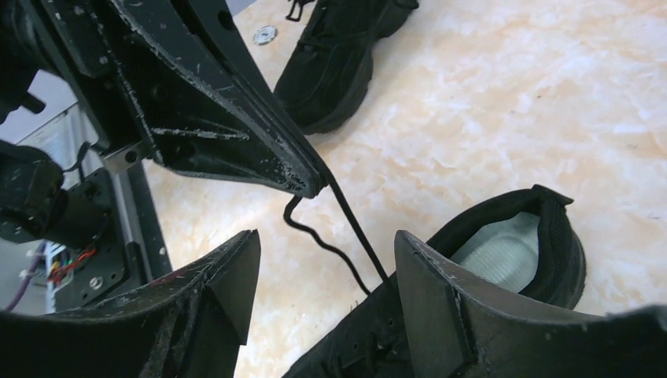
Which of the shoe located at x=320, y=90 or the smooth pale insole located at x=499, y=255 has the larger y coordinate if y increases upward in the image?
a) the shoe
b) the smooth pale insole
a
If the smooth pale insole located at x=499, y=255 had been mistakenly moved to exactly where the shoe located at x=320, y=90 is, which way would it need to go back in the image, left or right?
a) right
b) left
a
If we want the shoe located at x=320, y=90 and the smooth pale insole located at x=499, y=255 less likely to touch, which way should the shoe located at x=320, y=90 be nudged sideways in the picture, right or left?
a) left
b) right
a
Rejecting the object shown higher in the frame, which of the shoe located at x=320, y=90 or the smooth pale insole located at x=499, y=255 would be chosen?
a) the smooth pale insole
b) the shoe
a
